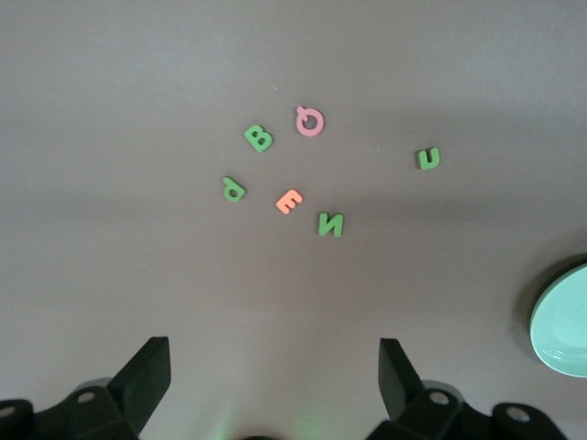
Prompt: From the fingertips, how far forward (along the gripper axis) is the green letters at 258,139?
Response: Still 29.3 centimeters.

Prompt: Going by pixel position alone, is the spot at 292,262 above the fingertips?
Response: Yes.

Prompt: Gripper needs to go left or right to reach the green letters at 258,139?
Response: The green letters at 258,139? left.

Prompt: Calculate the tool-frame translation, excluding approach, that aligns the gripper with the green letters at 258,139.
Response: Move 3.8 centimeters left and 14.2 centimeters up.

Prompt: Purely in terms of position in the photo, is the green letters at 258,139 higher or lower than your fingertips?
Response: In the photo, the green letters at 258,139 appears higher than the fingertips.

